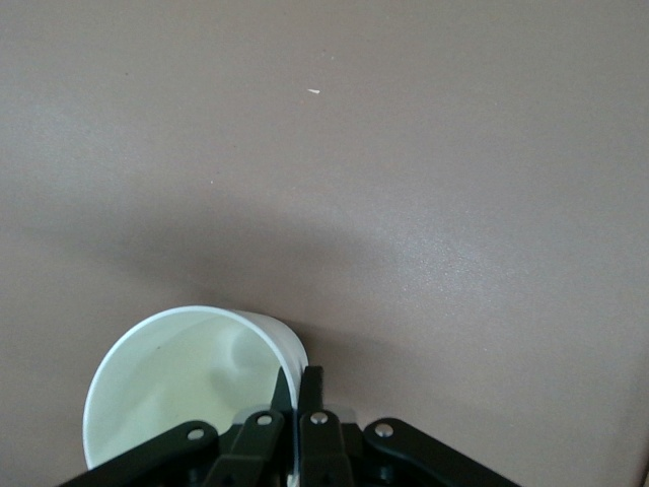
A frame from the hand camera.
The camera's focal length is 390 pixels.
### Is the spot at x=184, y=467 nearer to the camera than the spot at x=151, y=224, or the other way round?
spot at x=184, y=467

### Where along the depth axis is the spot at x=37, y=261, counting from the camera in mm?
212

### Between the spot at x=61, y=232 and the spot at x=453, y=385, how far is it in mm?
224

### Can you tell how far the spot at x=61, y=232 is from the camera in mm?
211

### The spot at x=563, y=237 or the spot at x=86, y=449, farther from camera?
spot at x=563, y=237

